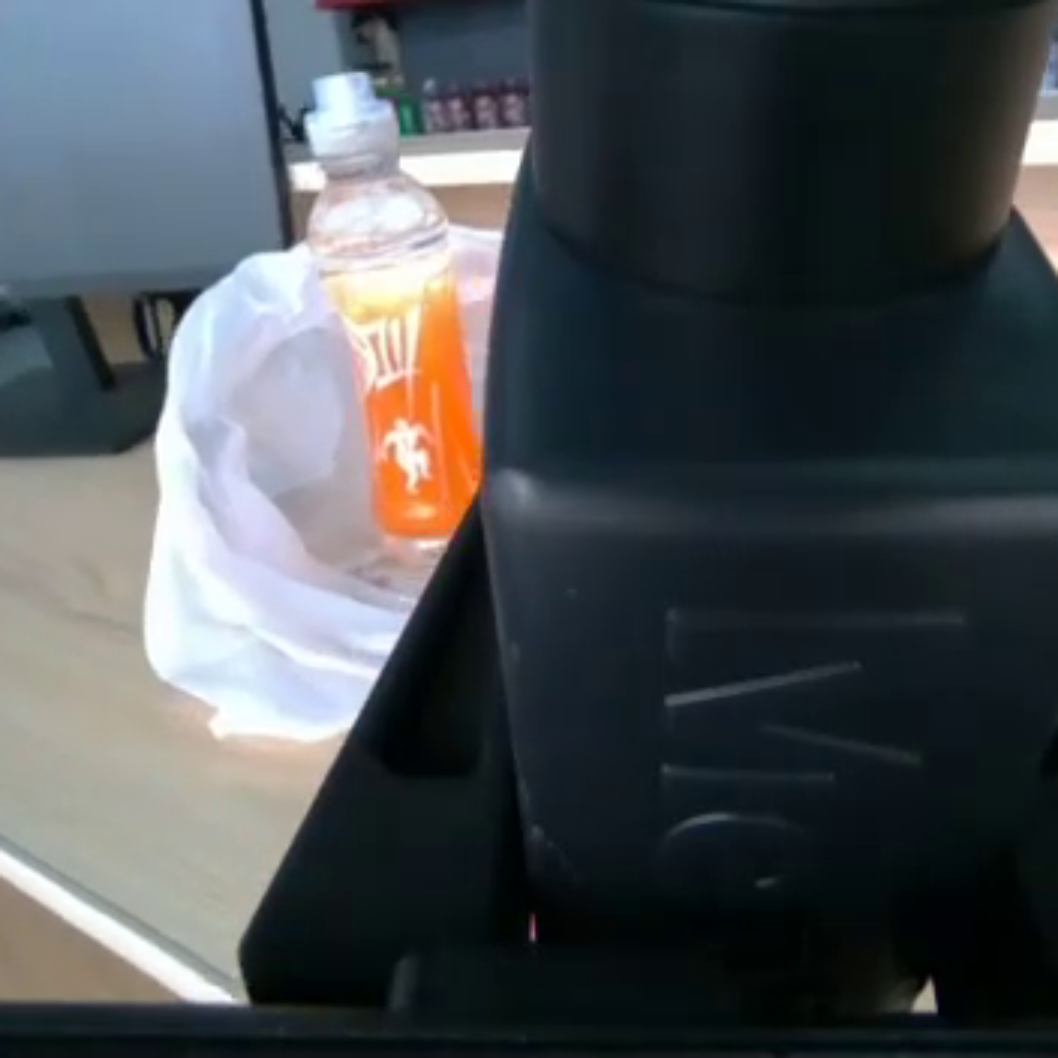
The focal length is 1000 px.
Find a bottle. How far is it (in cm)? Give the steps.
Location: (377, 226)
Opposite edges: (345, 320), (456, 293)
Size in the image = sqrt((456 - 345)^2 + (320 - 293)^2) = 114 px
Physical size: about 5.4 cm
Depth = focal length * physical size / size in the image = 1000 * 5.4 / 114 = 47.4 cm
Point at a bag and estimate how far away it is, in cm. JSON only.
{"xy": [284, 593], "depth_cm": 43.9}
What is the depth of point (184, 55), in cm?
69.5
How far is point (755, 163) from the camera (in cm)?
5.6
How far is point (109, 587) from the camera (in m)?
0.55
